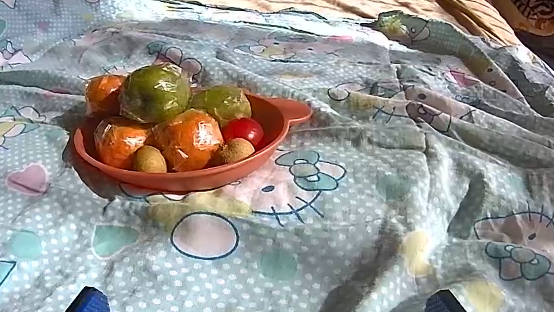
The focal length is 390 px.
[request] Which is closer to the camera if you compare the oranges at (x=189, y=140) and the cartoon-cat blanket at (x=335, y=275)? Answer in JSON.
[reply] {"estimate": "cartoon-cat blanket"}
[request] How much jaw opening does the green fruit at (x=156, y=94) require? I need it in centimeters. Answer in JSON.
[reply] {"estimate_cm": 4.5}
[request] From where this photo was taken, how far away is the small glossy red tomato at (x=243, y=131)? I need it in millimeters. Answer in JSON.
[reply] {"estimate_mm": 256}
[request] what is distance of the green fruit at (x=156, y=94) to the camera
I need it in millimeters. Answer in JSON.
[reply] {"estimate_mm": 233}
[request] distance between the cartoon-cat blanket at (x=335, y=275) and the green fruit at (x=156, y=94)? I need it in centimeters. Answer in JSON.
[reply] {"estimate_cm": 15.1}
